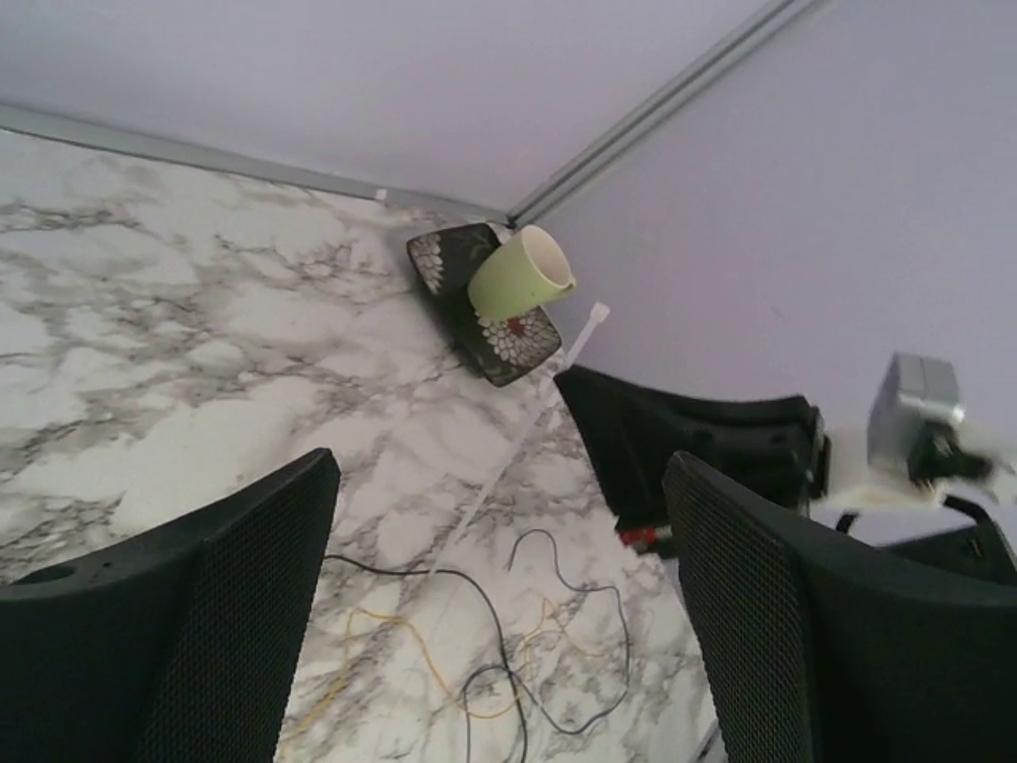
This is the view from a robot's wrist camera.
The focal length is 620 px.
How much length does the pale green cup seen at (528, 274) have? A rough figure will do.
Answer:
I make the pale green cup seen at (528, 274) about 5 inches.
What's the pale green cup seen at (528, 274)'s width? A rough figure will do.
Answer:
Close to 3 inches.
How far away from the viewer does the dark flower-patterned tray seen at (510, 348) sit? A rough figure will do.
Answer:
Somewhere near 30 inches.
